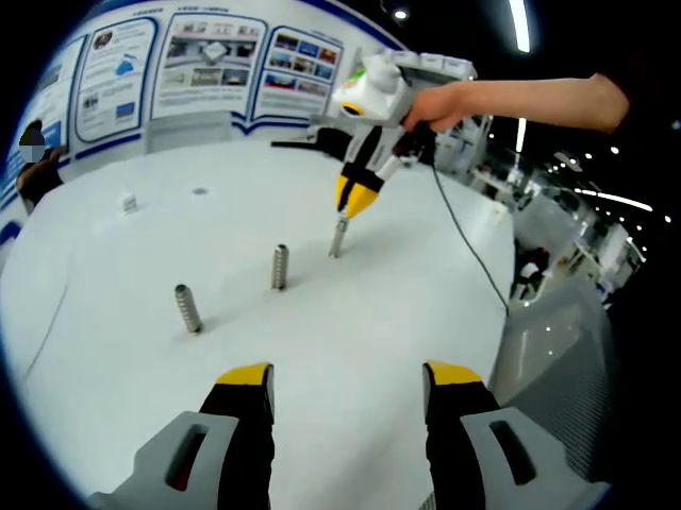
**Question:** The point at (446, 149) nearer to the lens than the point at (209, 158)?
**Answer:** no

**Question:** Which one's nearer, the point at (367, 319) or the point at (471, 153)?
**Answer:** the point at (367, 319)

**Question:** Which has the larger distance to the camera, the point at (400, 101) or the point at (363, 215)?
**Answer:** the point at (363, 215)

**Question:** What depth does the camera see the point at (222, 244) at in centimetres?
**Answer:** 29.0 cm

**Question:** What's the straight distance from the point at (209, 158) over to the point at (400, 101) in centimetres?
**Answer:** 67.2 cm

